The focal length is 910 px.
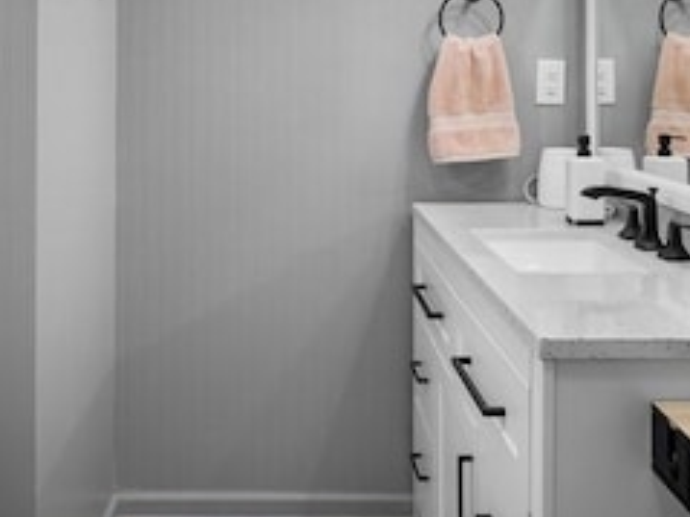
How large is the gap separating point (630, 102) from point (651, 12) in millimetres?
235

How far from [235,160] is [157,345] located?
23.0 inches

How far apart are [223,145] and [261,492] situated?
1.02m

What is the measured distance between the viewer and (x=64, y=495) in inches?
83.3

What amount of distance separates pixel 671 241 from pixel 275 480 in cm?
139

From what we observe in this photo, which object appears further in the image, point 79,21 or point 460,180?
point 460,180

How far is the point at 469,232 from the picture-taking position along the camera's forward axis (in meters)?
2.14

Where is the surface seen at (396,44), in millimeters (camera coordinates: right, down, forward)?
(148, -621, 2592)

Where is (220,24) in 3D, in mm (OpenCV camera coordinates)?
(-358, -676, 2567)

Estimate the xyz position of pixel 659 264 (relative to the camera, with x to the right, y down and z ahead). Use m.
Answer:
(0.64, 0.01, 1.88)

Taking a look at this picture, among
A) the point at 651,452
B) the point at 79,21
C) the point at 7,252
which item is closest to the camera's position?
the point at 651,452

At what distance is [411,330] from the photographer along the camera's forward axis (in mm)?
2685

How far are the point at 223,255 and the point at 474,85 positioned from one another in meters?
0.87

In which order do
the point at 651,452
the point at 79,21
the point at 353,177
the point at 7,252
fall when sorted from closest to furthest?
the point at 651,452, the point at 7,252, the point at 79,21, the point at 353,177

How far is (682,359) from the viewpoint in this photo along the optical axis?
1.30m

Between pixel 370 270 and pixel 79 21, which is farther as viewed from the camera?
pixel 370 270

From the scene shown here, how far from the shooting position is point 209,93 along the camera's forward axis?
2.59 meters

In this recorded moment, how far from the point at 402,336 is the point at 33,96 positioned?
1.33 metres

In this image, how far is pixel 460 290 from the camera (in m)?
1.90

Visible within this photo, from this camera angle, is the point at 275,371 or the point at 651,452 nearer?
the point at 651,452

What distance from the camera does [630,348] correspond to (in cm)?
129

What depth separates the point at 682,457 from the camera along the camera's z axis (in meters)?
1.20

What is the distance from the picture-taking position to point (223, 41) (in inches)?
101
